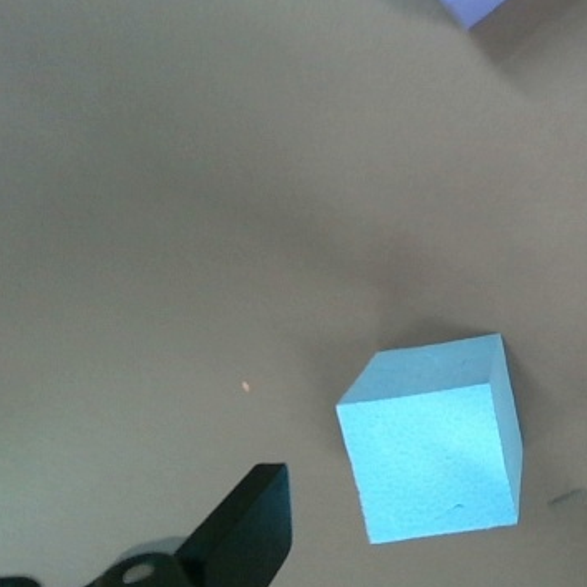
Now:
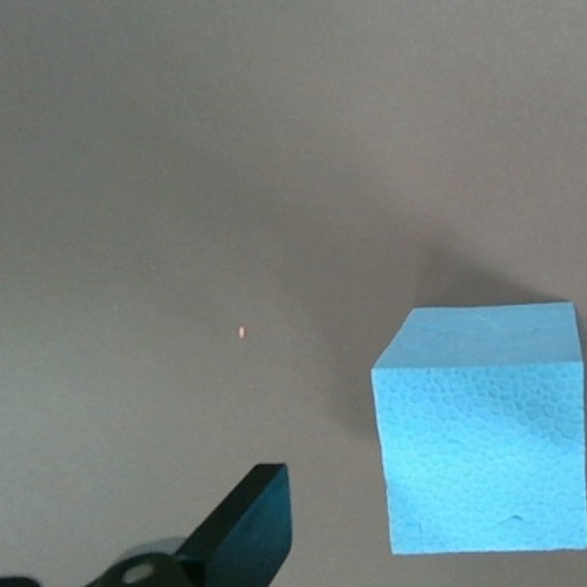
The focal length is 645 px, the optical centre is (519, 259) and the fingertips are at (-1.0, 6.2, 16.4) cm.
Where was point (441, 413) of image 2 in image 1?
[392, 433]
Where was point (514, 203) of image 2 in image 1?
[444, 260]
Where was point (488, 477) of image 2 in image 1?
[433, 477]
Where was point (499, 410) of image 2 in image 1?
[434, 426]
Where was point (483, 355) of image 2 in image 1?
[419, 386]
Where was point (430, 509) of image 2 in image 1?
[393, 506]
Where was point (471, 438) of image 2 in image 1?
[416, 449]
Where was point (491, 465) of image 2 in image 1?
[434, 467]
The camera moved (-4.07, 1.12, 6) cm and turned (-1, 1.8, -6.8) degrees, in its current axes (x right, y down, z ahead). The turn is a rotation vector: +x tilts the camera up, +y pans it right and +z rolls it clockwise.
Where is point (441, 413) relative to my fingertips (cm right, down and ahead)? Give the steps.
In image 1: (392, 433)
Lens distortion: small
Corrected for the turn = (392, 433) rotated by (1, -1.8, 6.8) degrees = (352, 405)
Parallax in x = 352 - 441 = -89 px
Pixels from centre = 352 - 519 = -167 px
Depth = (focal length * move right - pixels from centre * move ahead) / parallax = (645 * (-4.07) - (-167) * 6) / (-89) = (-2625.15 - (-1002)) / (-89) = -1623.15 / (-89) = 18.2 cm
Right of the camera = (x - centre x) * depth / focal length = (441 - 519) * 18.2 / 645 = -2.2 cm
Down from the camera = (y - centre y) * depth / focal length = (413 - 259) * 18.2 / 645 = 4.3 cm
Offset = (right, down, depth) - fingertips = (-2.2, 4.3, 18.2) - (-1.0, 6.2, 16.4) = (-1.2, -1.9, 1.8) cm
If I closed now, would that point be between the fingertips? no
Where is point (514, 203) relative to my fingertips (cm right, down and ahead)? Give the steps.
In image 1: (444, 260)
Lens distortion: small
Corrected for the turn = (444, 260) rotated by (1, -1.8, 6.8) degrees = (424, 239)
Parallax in x = 424 - 514 = -90 px
Pixels from centre = 424 - 519 = -95 px
Depth = (focal length * move right - pixels from centre * move ahead) / parallax = (645 * (-4.07) - (-95) * 6) / (-90) = (-2625.15 - (-570)) / (-90) = -2055.15 / (-90) = 22.8 cm
Right of the camera = (x - centre x) * depth / focal length = (514 - 519) * 22.8 / 645 = -0.2 cm
Down from the camera = (y - centre y) * depth / focal length = (203 - 259) * 22.8 / 645 = -2.0 cm
Offset = (right, down, depth) - fingertips = (-0.2, -2.0, 22.8) - (-1.0, 6.2, 16.4) = (0.8, -8.2, 6.4) cm
If I closed now, would that point be between the fingertips? no
